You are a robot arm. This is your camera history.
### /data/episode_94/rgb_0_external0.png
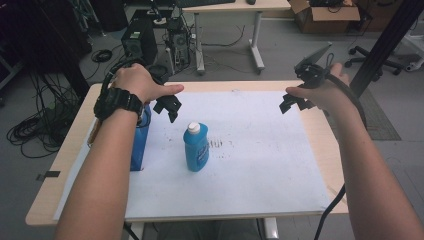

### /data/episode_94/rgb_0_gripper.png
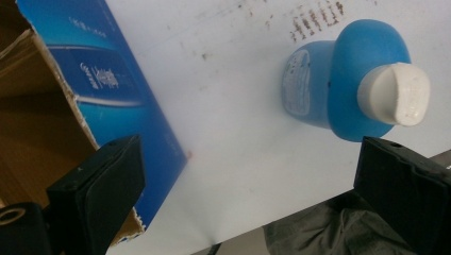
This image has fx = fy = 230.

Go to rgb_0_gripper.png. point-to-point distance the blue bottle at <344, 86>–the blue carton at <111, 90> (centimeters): 18.8
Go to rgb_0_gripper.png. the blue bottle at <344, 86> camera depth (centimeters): 14.5
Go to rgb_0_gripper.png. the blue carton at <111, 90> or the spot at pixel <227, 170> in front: blue carton at <111, 90>
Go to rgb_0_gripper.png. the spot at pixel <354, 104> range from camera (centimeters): 14.3
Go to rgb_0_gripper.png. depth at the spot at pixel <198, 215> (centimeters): 34.5
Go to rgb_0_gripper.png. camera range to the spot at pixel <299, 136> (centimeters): 32.0
